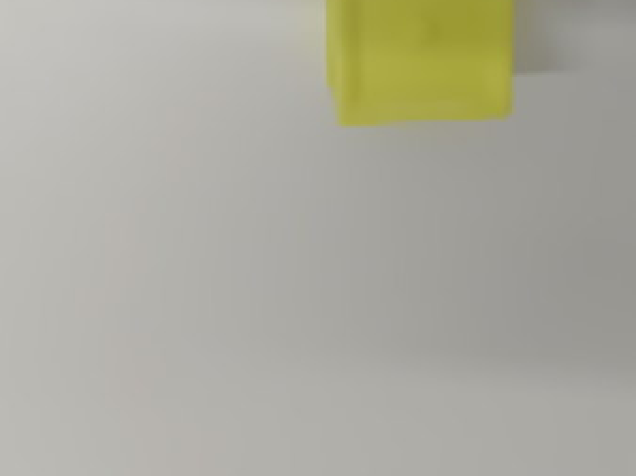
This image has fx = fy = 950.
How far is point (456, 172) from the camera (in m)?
0.356
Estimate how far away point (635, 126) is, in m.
0.352
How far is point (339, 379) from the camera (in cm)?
37.7
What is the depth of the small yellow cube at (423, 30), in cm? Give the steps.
Real size ≈ 5.6 cm
Opposite edges: (328, 30), (510, 30)
Apparent size = 510 - 328 = 182 px
Distance = focal length × real size / apparent size = 950 × 5.6 / 182 = 29.2 cm
